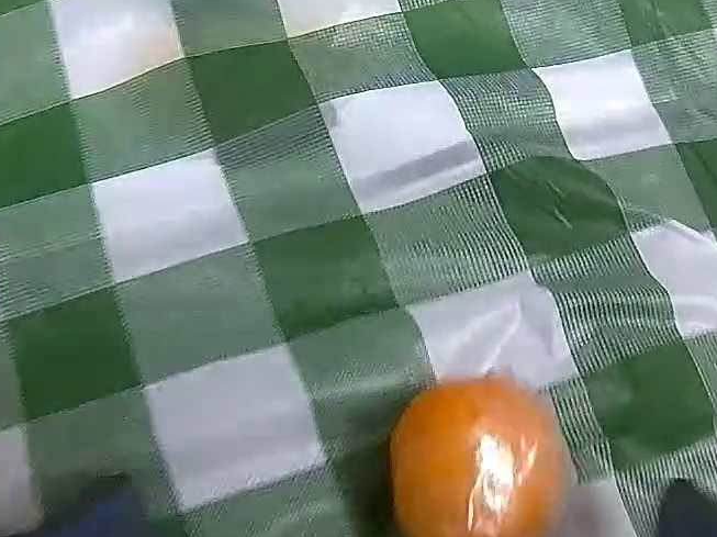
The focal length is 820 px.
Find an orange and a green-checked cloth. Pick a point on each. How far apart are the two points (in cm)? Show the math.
Orange: pixel (475, 449), depth ≈ 15.3 cm
Green-checked cloth: pixel (146, 19), depth ≈ 20.8 cm
Difference across the image ≈ 13.5 cm
Depth difference = 20.8 - 15.3 = 5.5 cm
Total distance = √(difference across the image² + depth difference²) = √(13.5² + 5.5²) = 14.6 cm
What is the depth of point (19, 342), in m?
0.171
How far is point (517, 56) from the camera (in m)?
0.212
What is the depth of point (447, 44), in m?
0.213
